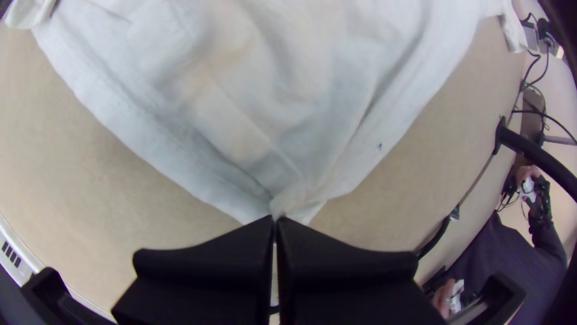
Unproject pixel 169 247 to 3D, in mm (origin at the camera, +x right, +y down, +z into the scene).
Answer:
(-73, 56, 124)

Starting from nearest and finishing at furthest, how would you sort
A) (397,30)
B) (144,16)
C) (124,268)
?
(144,16) < (397,30) < (124,268)

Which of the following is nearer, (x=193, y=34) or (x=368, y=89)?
(x=193, y=34)

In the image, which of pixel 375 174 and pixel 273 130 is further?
pixel 375 174

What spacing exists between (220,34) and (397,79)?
0.105 meters

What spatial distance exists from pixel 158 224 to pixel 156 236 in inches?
0.45

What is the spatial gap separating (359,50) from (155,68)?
0.105 m

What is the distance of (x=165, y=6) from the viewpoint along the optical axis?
2.49 inches

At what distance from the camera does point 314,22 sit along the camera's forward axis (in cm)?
8.3

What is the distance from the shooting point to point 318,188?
4.89 inches

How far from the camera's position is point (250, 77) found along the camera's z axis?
9.1 cm

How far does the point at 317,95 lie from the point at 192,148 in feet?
0.226

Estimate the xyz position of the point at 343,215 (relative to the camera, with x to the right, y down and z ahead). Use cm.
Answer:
(5.1, 3.6, 14.3)

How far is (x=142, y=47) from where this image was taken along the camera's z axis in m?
0.070

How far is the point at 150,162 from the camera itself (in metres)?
0.096

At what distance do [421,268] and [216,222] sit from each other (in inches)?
13.61

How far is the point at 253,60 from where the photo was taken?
87 millimetres

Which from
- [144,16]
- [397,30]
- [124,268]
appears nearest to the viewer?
[144,16]

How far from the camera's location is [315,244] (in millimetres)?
61

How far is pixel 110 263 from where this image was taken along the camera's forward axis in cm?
12.1

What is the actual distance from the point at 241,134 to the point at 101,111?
78 mm

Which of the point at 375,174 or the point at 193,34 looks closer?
the point at 193,34

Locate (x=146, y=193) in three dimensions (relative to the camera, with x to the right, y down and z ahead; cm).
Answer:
(-7.4, 1.6, 10.4)
